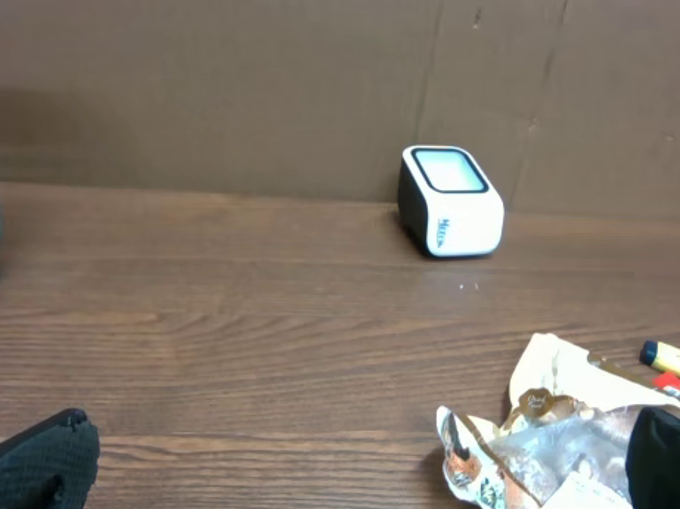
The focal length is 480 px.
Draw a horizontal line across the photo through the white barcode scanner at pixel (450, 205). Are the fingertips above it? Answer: no
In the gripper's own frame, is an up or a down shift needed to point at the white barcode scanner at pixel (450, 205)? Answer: down
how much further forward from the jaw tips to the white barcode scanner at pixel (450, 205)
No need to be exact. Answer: 39cm
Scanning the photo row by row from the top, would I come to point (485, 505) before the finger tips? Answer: no
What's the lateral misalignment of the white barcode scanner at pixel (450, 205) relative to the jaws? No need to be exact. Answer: right: 10cm
